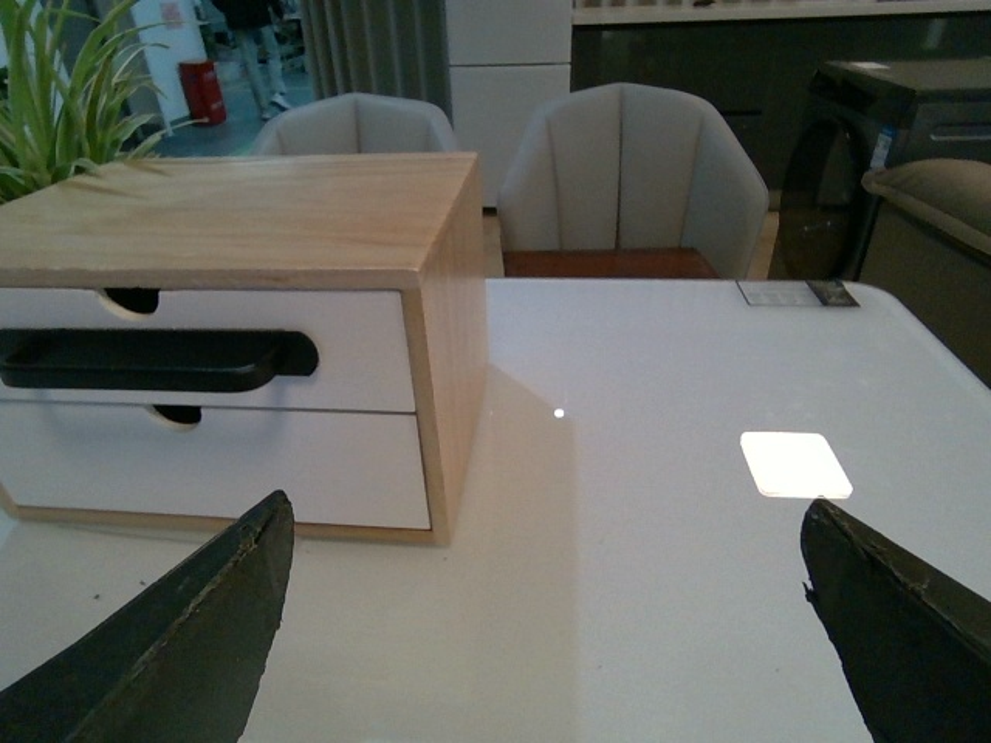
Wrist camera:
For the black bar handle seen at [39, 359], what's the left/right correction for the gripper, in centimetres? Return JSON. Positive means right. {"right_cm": -26.8}
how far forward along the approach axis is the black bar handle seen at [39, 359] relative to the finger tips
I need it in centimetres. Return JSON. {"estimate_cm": 22.9}
